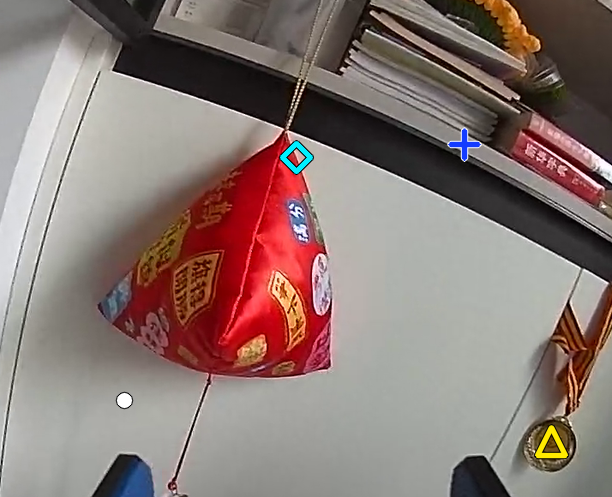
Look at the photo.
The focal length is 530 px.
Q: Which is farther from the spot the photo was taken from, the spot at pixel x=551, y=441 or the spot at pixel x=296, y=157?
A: the spot at pixel x=551, y=441
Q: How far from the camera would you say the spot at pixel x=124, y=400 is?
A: 475 mm
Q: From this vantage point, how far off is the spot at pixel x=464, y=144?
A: 501 mm
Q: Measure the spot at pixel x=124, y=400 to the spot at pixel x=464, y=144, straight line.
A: 419 mm
